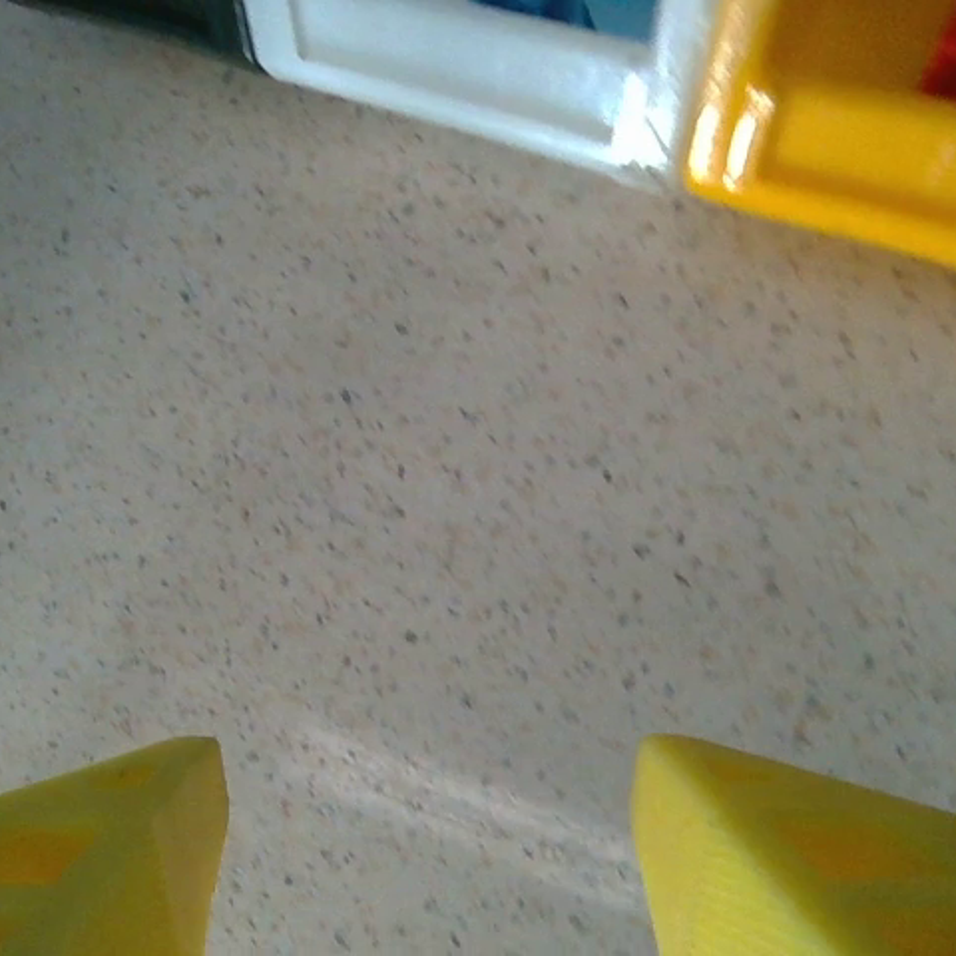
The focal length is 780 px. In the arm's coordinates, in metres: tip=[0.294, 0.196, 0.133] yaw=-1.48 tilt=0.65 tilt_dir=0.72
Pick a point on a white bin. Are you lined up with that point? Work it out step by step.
White bin: at (453, 68)
Where the gripper would land if it went straight down: (613, 637)
Gap right in the picture: about -0.027 m
Gap up in the picture: about 0.137 m
Picture right, in the arm's axes = (cos(yaw), sin(yaw)) = (cos(-1.48), sin(-1.48)) = (0.091, -0.996)
Picture up, in the arm's axes = (-sin(yaw), cos(yaw)) = (0.996, 0.091)
Move = gap right * picture right + gap up * picture up = -0.027 * (0.091, -0.996) + 0.137 * (0.996, 0.091) = (0.134, 0.039) m
Goal = tip + move = (0.294, 0.196) + (0.134, 0.039) = (0.428, 0.235) m
Distance to move = sqrt(0.134^2 + 0.039^2) = 0.140 m
Lined up (within 0.02 m)? 0.140 >= 0.02, so no
